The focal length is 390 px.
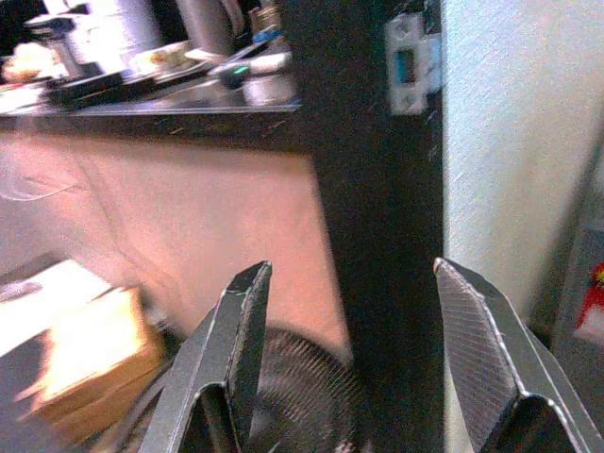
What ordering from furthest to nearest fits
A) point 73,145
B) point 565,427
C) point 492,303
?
point 73,145
point 492,303
point 565,427

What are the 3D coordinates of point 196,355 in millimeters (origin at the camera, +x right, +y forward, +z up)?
(-21, 73, -25)

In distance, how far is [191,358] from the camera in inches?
2.87

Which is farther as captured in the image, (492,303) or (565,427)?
(492,303)

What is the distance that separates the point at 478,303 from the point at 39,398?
106.3 centimetres

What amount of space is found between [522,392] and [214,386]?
5.2 cm

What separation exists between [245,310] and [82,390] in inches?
39.44

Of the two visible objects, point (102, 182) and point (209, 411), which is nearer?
point (209, 411)

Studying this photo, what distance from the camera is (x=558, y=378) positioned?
66 mm

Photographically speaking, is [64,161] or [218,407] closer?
[218,407]

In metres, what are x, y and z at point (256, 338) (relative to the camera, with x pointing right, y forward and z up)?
(-0.011, 0.085, -0.025)

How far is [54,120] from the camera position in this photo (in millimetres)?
861

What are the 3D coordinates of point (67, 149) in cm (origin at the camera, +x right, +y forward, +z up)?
(-54.2, 87.5, 17.2)

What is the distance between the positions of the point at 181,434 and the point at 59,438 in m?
1.10

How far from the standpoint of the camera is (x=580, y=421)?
61 mm

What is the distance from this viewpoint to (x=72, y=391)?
0.87 meters

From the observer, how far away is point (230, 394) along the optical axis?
0.07m

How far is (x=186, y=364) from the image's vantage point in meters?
0.07

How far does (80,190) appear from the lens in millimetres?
909

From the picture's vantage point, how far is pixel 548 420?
62 millimetres

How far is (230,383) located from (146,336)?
1.00m

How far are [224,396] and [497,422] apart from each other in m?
0.05

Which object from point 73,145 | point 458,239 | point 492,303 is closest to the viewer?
point 492,303
